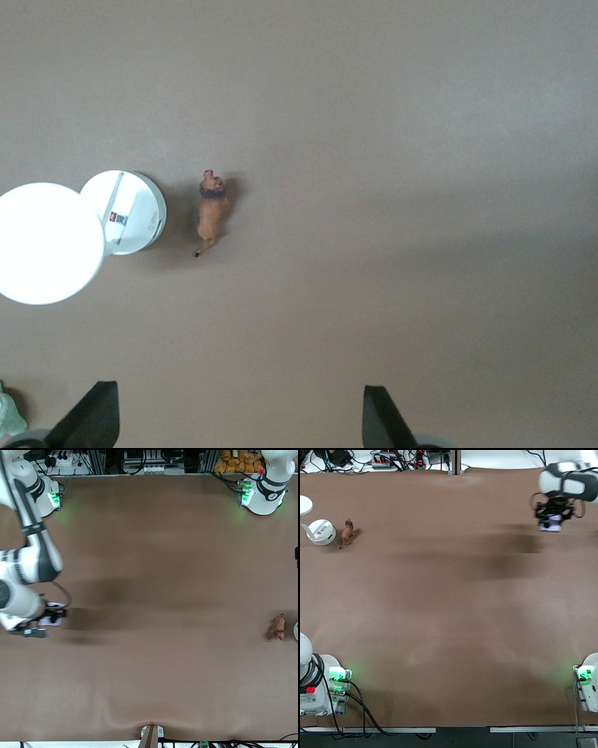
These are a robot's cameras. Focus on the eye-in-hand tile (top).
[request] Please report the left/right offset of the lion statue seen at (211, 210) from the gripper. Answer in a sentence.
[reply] The side offset from the fingertips to the lion statue seen at (211, 210) works out to 63 millimetres to the left.
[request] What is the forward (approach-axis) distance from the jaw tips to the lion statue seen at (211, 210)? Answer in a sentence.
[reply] The along-axis distance from the fingertips to the lion statue seen at (211, 210) works out to 388 millimetres.
